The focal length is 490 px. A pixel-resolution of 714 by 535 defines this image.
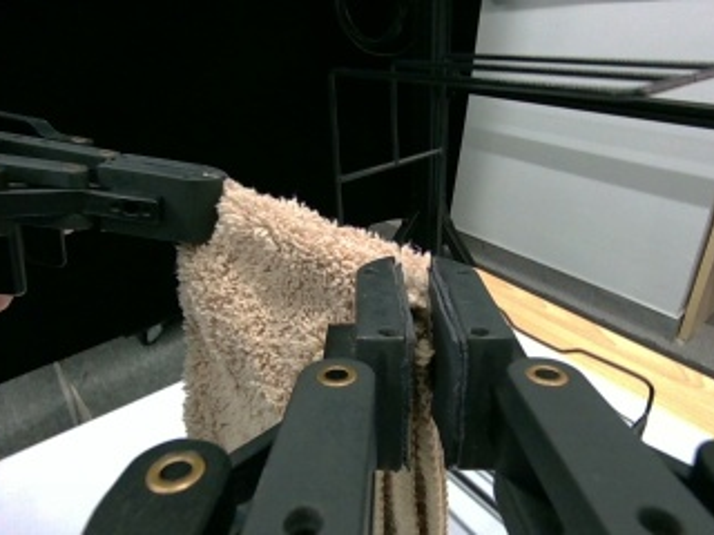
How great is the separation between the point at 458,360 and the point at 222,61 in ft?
4.27

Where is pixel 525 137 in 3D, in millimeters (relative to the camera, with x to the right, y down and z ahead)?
(540, -418, 1533)

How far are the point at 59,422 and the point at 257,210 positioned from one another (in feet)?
4.66

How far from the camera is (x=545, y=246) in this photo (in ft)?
5.27

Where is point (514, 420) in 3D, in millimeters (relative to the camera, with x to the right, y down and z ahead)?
(22, 21, 66)

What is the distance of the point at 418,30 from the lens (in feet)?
4.37

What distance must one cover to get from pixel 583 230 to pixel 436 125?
0.56 m

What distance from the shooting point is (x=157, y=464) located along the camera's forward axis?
56mm

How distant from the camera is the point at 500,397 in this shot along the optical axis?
0.235 feet

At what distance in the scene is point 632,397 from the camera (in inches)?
15.76

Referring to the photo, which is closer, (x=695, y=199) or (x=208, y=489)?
(x=208, y=489)

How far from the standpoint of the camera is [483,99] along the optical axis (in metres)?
1.61

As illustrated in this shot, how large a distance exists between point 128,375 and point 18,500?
118.4 cm

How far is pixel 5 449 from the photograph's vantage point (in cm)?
122.9

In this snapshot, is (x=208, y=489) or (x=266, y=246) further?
(x=266, y=246)

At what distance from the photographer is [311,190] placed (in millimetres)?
1513

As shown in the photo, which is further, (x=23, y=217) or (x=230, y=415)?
(x=230, y=415)

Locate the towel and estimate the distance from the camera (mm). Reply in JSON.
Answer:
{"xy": [257, 302], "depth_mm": 167}
